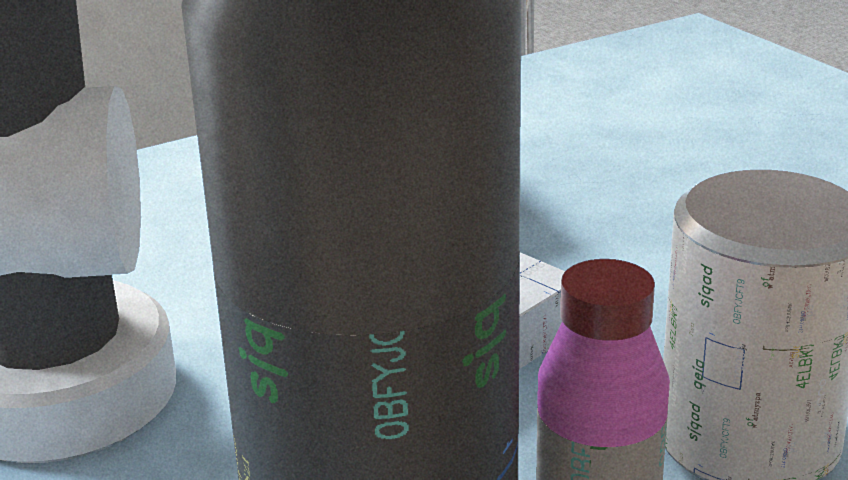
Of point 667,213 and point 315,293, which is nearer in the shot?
point 315,293

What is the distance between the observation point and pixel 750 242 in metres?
0.469

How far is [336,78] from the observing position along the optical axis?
1.003ft

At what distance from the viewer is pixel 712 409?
0.502 m

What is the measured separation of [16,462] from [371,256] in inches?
11.17

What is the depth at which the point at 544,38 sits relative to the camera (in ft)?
11.706

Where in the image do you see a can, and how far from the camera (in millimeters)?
(758, 327), 477 millimeters

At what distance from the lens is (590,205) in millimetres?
738

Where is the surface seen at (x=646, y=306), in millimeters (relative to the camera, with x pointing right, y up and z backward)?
(71, -21, -416)

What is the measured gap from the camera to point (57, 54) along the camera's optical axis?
1.673ft

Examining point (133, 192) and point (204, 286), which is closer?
point (133, 192)

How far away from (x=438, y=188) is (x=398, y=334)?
42 mm

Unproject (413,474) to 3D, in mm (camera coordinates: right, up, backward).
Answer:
(-3, -65, -363)

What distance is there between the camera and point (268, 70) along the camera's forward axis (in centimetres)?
30.9

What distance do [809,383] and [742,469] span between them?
0.045 metres

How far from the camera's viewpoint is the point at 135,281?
0.678 metres

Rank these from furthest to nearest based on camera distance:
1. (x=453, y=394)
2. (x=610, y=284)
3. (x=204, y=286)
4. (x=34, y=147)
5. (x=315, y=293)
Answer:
(x=204, y=286)
(x=34, y=147)
(x=610, y=284)
(x=453, y=394)
(x=315, y=293)

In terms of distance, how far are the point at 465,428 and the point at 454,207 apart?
7.0 centimetres
